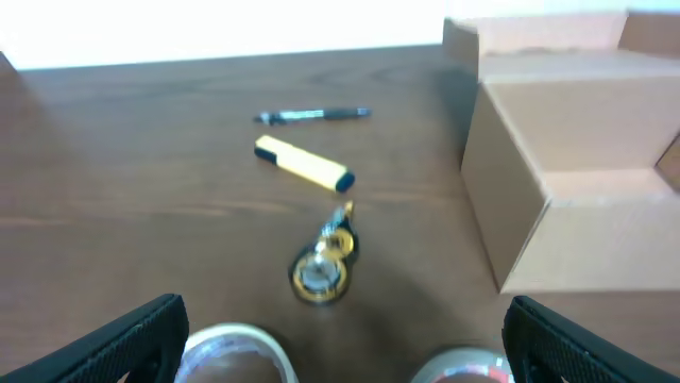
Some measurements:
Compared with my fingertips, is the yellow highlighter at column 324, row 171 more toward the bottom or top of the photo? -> top
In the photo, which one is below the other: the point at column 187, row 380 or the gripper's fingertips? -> the point at column 187, row 380
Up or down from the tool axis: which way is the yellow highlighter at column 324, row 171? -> down
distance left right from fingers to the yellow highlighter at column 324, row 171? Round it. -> left by 2 centimeters
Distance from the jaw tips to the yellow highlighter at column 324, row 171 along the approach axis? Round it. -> 24 centimeters
